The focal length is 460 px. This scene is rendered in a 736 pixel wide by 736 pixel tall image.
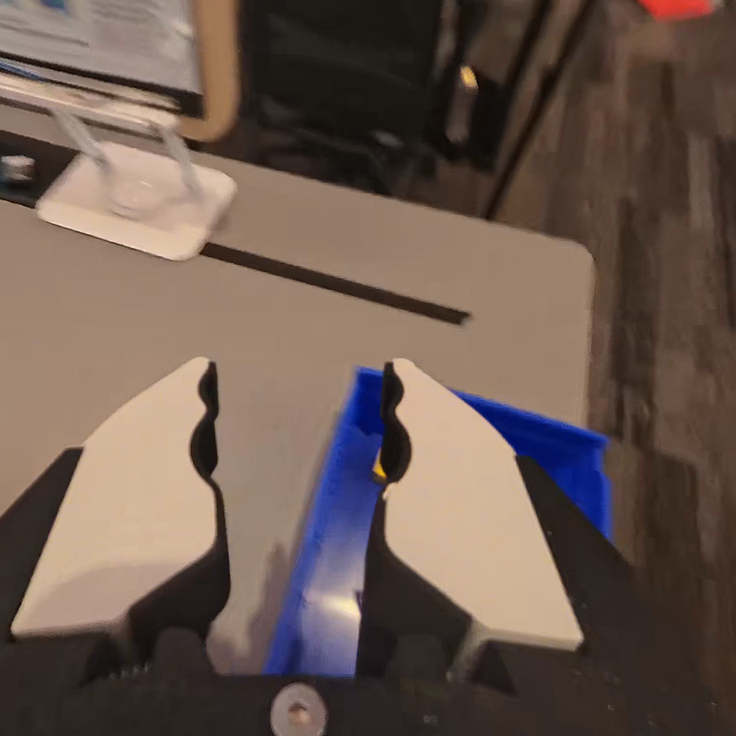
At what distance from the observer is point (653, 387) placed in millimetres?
1499

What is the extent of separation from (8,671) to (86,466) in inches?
1.46

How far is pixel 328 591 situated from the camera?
0.396 m

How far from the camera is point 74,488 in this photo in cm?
7.3

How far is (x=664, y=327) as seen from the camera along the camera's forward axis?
5.314ft

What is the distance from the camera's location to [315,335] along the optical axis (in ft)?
1.754

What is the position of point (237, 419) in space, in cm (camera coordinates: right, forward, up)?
(-14.3, 46.7, -5.7)

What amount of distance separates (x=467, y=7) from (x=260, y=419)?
111.1cm

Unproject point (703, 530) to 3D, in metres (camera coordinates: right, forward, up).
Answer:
(0.831, 1.290, -0.426)

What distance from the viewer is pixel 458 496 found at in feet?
0.276

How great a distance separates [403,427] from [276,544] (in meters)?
0.359

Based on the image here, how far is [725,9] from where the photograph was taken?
272.4 centimetres

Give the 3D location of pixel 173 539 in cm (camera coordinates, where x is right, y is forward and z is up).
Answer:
(-3.1, 6.7, -2.7)

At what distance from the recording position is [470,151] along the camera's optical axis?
1.917 metres

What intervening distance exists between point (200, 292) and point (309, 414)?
0.207m

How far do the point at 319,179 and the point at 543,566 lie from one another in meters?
1.701

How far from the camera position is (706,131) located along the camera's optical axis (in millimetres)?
2179
